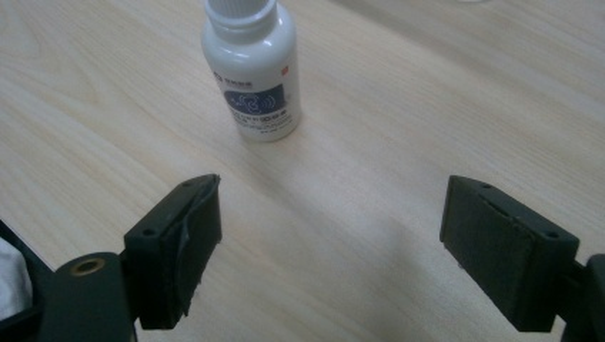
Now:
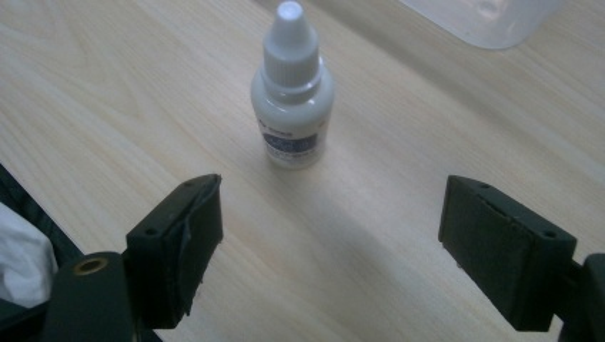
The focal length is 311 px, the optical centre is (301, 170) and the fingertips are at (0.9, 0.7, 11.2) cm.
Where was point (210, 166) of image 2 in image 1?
[176, 146]
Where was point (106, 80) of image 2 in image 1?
[61, 68]
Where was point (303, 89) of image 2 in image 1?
[253, 19]
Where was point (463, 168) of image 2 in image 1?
[456, 125]
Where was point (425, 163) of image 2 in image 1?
[414, 122]
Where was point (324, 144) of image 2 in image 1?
[299, 110]
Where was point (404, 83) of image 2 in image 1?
[383, 43]
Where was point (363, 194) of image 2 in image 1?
[347, 162]
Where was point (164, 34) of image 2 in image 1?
[124, 18]
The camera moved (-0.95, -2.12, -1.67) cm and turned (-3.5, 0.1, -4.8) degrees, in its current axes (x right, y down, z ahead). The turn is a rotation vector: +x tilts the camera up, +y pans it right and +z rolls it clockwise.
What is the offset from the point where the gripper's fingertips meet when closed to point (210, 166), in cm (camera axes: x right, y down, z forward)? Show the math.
Match in image 1: (176, 146)
Lens distortion: small
With the camera's turn undone = (176, 146) rotated by (3.5, -0.1, 4.8) degrees = (178, 116)
Parallax in y = 116 - 166 = -50 px
Pixels from centre = 116 - 170 = -54 px
Depth = (focal length · move down - pixels from centre · move ahead) / parallax = (311 · (-2.12) - (-54) · (-1.67)) / (-50) = (-659.32 - 90.18) / (-50) = -749.5 / (-50) = 15.0 cm
Right of the camera = (x - centre x) · depth / focal length = (210 - 301) · 15.0 / 311 = -4.4 cm
Down from the camera = (y - centre y) · depth / focal length = (166 - 170) · 15.0 / 311 = -0.2 cm
From the fingertips = (right, down, depth) - fingertips = (-4.4, -0.2, 15.0) - (0.9, 0.7, 11.2) = (-5.3, -0.9, 3.8) cm
Between the fingers? no
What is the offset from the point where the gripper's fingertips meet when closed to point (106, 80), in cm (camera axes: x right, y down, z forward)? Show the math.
Match in image 1: (61, 68)
Lens distortion: small
With the camera's turn undone = (61, 68) rotated by (3.5, -0.1, 4.8) degrees = (65, 26)
Parallax in y = 26 - 80 = -54 px
Pixels from centre = 26 - 170 = -144 px
Depth = (focal length · move down - pixels from centre · move ahead) / parallax = (311 · (-2.12) - (-144) · (-1.67)) / (-54) = (-659.32 - 240.48) / (-54) = -899.8 / (-54) = 16.7 cm
Right of the camera = (x - centre x) · depth / focal length = (106 - 301) · 16.7 / 311 = -10.5 cm
Down from the camera = (y - centre y) · depth / focal length = (80 - 170) · 16.7 / 311 = -4.8 cm
From the fingertips = (right, down, depth) - fingertips = (-10.5, -4.8, 16.7) - (0.9, 0.7, 11.2) = (-11.4, -5.5, 5.5) cm
Between the fingers? no
